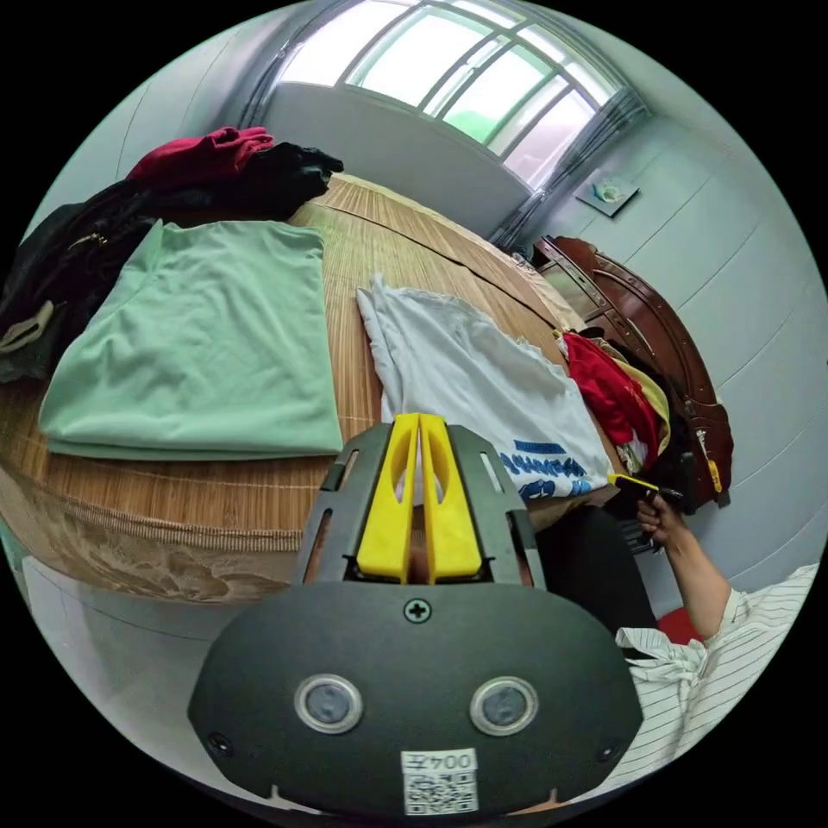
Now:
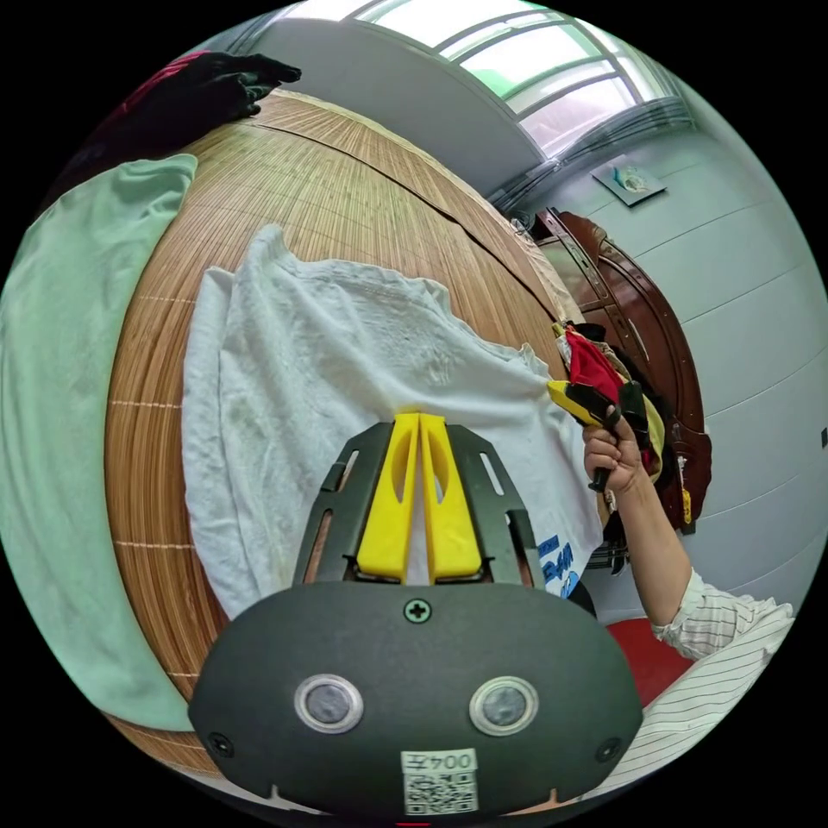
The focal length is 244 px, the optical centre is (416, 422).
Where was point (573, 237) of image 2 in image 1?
[568, 258]
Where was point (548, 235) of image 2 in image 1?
[547, 261]
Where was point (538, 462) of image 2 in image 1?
[540, 412]
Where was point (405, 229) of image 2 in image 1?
[433, 279]
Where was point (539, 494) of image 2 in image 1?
[543, 429]
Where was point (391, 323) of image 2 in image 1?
[439, 327]
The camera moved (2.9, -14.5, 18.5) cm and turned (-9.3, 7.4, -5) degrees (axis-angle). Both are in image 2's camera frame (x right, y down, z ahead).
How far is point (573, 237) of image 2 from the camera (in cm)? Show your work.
Match in image 1: (568, 258)
Lens distortion: too large to triangulate
Depth by eye ≈ 143.4 cm
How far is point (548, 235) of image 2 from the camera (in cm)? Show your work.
Match in image 1: (547, 261)
Lens distortion: too large to triangulate
Depth by eye ≈ 159.6 cm
